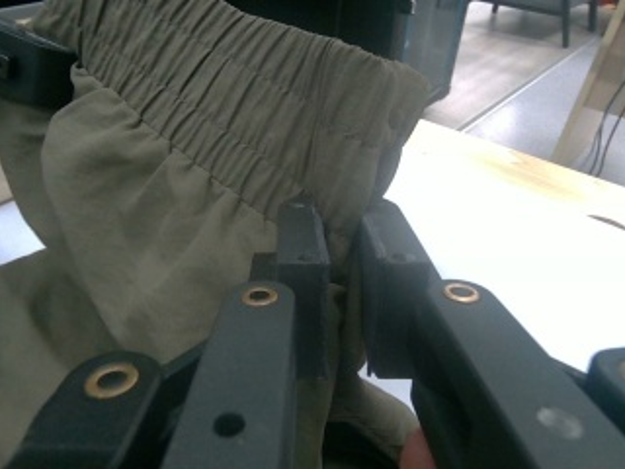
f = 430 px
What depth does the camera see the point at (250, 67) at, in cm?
12.7cm
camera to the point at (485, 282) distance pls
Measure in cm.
26.6cm
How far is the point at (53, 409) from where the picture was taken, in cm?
5.2cm
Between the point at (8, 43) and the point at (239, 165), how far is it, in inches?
4.2in
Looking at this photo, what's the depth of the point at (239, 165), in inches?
4.9in
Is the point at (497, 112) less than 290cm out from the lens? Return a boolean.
true
